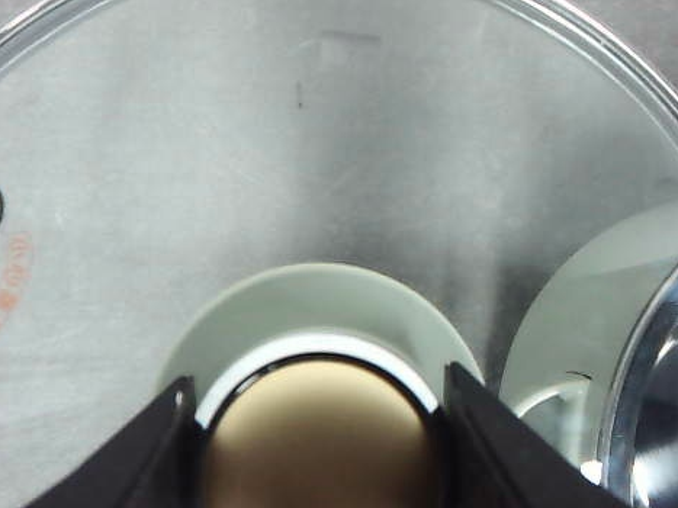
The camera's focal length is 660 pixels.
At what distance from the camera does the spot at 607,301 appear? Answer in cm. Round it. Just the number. 28
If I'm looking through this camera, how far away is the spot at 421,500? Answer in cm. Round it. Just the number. 9
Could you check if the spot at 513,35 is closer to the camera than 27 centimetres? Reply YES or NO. NO
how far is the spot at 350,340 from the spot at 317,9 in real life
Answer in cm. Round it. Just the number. 34
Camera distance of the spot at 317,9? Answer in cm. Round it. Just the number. 40
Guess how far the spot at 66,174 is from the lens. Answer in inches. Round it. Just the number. 15
